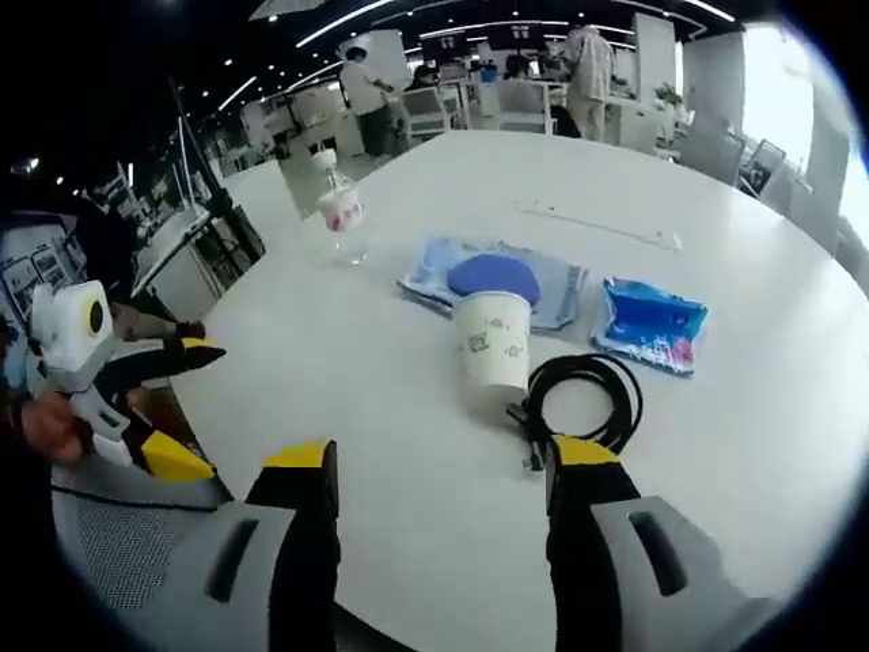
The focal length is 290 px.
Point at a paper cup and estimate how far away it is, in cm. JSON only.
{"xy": [490, 347], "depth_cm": 21.5}
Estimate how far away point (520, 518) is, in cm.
17.1
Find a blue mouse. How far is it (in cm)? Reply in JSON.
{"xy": [492, 277], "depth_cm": 32.4}
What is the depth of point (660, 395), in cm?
20.5
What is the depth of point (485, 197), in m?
0.492
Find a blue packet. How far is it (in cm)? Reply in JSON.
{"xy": [651, 323], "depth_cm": 23.7}
